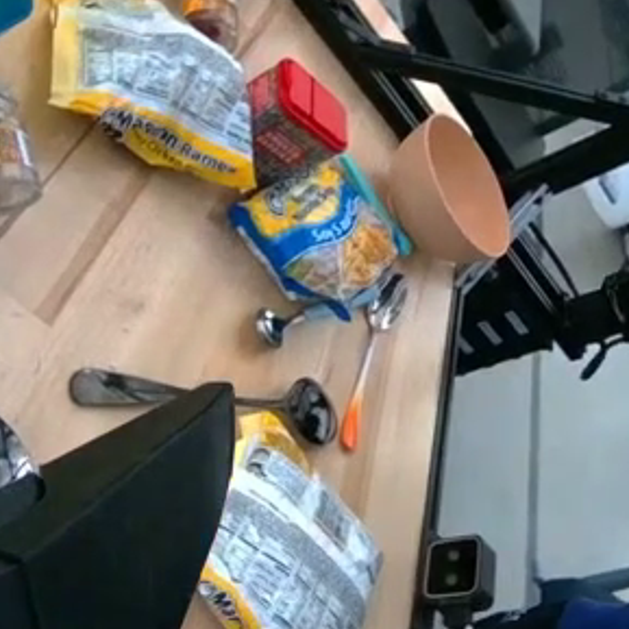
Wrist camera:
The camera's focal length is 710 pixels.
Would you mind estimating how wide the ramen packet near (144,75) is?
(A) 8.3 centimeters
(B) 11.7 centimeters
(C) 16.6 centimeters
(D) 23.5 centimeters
A
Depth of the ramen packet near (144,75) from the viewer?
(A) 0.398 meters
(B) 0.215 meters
A
